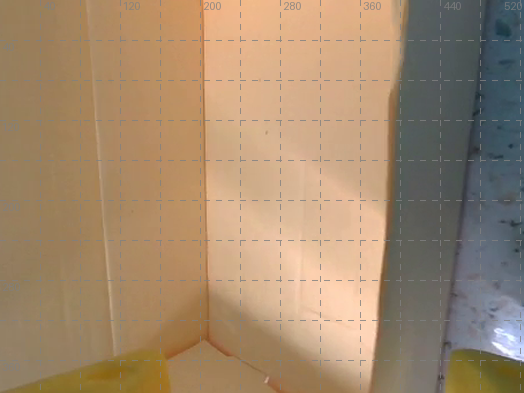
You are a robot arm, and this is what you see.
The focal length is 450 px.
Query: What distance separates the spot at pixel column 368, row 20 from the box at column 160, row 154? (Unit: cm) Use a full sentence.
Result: The box at column 160, row 154 lies at a distance from the spot at pixel column 368, row 20 of about 8.4 centimeters.
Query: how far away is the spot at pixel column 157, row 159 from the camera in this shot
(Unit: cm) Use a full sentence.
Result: The depth of the spot at pixel column 157, row 159 is 16.2 centimeters.
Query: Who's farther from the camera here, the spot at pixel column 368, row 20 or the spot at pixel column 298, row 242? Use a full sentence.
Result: Measured from the camera, the farther of the spot at pixel column 368, row 20 and the spot at pixel column 298, row 242 is the spot at pixel column 298, row 242.
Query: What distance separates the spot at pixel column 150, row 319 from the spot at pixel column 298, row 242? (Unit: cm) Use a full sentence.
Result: The estimated distance from the spot at pixel column 298, row 242 to the spot at pixel column 150, row 319 is 6.6 centimeters.
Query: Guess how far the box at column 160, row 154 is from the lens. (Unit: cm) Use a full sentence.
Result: From the lens, the box at column 160, row 154 is about 16.3 centimeters away.
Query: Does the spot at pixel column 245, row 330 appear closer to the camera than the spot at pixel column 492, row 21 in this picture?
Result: No
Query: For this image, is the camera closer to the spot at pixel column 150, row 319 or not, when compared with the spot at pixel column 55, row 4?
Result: No
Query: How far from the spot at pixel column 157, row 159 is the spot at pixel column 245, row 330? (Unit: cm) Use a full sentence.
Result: The 3D distance between the spot at pixel column 245, row 330 and the spot at pixel column 157, row 159 comes to 7.3 centimeters.
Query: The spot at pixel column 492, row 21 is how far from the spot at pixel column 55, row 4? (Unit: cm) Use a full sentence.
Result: In the real scene, the spot at pixel column 55, row 4 and the spot at pixel column 492, row 21 are separated by 11.6 centimeters, point to point.
